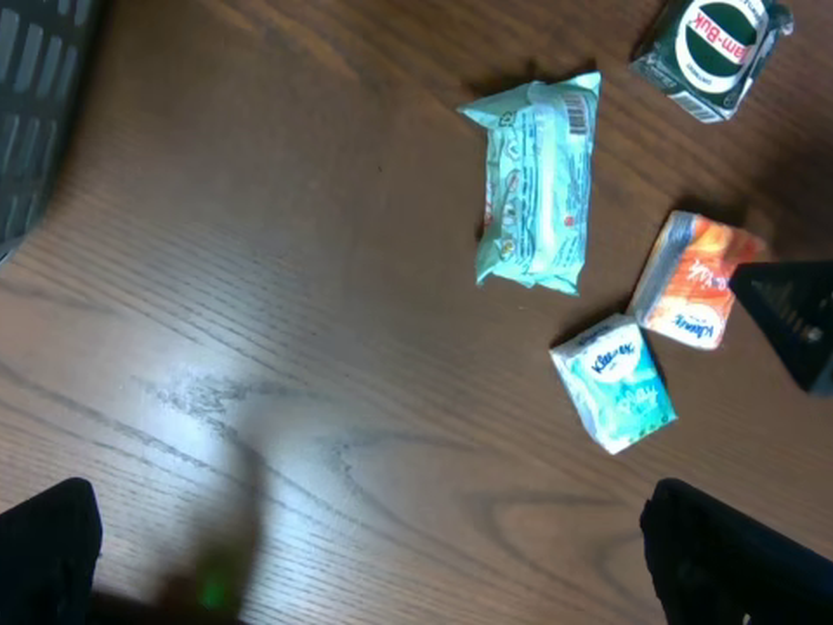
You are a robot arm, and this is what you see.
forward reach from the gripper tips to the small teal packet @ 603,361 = 22.2 cm
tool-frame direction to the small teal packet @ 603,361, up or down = down
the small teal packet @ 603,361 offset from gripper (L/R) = right: 14.2 cm
